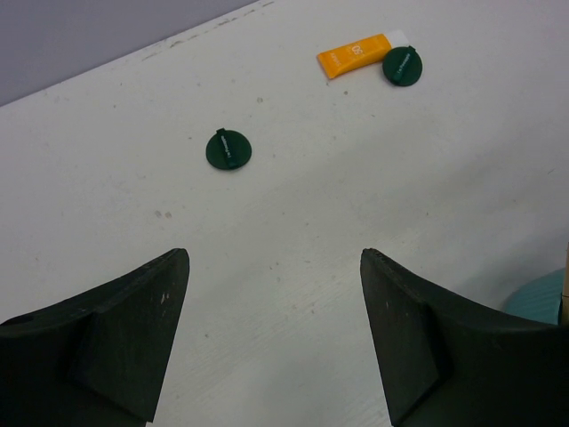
TCP lateral offset to the dark green compact at (228,149)	left by 2.3 inches
sideways alignment to the orange-and-white packet at (360,57)	right by 3.9 inches
tool tip to the dark green compact at (228,149) along axis	8.8 inches
the orange-and-white packet at (360,57) range from camera	17.2 inches
